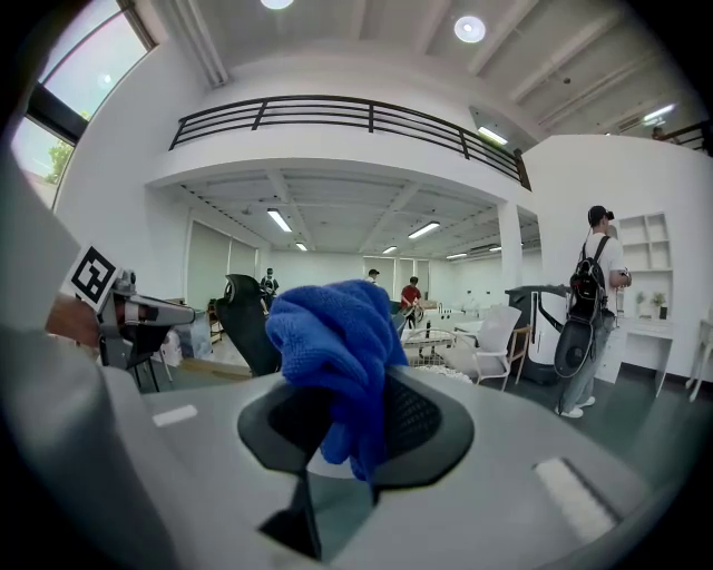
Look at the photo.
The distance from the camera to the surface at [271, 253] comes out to 509cm.
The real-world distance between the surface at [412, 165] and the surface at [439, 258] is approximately 489cm.
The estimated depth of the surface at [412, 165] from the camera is 164cm.
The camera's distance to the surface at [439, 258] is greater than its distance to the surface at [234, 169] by 440cm.
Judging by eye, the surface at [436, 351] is 205cm from the camera.
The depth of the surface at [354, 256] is 551cm.
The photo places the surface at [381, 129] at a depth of 177cm.
